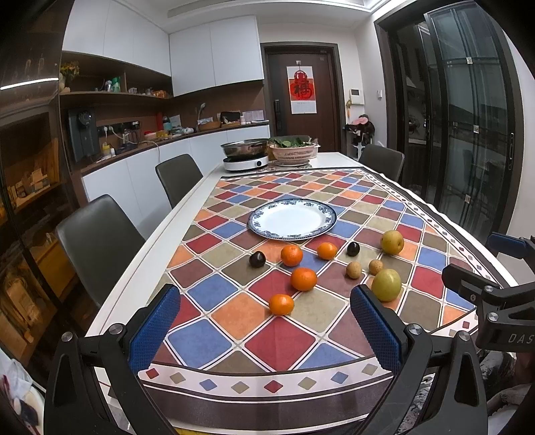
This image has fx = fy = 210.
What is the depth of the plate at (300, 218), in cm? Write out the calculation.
Actual size ≈ 21.8 cm
Opposite edges: (248, 222), (336, 217)
Size in the image = √((336 - 248)² + (222 - 217)²) = 88 px
Distance from the camera = focal length × actual size / size in the image = 210 × 21.8 / 88 = 52.0 cm
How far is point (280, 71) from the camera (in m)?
2.047
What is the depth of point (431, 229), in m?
0.403
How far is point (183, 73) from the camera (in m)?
1.637
